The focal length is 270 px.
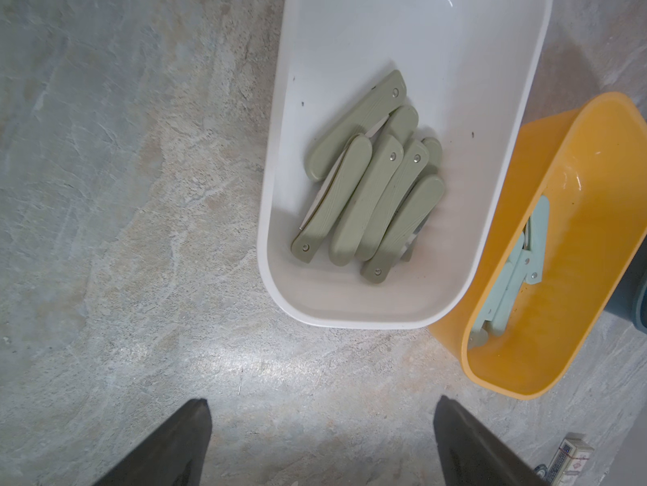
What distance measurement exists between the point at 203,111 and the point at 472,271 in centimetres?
21.4

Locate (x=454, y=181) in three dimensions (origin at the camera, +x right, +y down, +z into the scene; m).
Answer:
(0.107, -0.046, 0.223)

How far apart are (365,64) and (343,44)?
2.1 cm

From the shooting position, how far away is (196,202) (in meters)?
0.191

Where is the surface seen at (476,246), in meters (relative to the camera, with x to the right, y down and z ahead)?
(0.112, 0.003, 0.199)

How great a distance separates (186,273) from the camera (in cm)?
19.8

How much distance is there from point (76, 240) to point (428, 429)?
0.388 metres

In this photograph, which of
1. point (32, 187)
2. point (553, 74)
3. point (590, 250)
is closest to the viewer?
point (32, 187)

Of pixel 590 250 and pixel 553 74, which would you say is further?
pixel 590 250

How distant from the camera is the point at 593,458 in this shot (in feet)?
1.641

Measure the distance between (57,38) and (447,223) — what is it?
272mm

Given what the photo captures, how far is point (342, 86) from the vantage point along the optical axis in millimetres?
205

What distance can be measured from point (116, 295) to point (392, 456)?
0.329 m

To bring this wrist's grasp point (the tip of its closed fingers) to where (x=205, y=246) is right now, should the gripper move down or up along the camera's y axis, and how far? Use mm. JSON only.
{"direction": "up", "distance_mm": 52}

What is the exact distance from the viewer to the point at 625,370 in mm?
459

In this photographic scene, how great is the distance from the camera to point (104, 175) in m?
0.171

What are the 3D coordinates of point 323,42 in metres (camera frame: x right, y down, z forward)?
(0.000, -0.130, 0.194)

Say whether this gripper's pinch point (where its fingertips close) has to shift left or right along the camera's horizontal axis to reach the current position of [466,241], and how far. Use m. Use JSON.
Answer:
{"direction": "right", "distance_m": 0.108}

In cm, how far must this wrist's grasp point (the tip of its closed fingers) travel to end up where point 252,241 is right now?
13.9

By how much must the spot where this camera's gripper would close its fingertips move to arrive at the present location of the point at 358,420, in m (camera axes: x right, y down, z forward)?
(0.036, 0.123, 0.191)

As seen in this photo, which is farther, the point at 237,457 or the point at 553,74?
the point at 553,74

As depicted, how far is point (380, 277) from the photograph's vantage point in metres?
0.240

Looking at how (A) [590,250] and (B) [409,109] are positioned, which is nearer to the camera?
(B) [409,109]

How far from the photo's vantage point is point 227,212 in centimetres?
19.8

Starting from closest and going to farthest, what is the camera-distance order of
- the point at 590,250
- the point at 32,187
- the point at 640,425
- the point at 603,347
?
the point at 32,187 → the point at 590,250 → the point at 603,347 → the point at 640,425

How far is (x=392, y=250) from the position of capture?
0.767 ft

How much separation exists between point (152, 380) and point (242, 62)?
0.224 meters
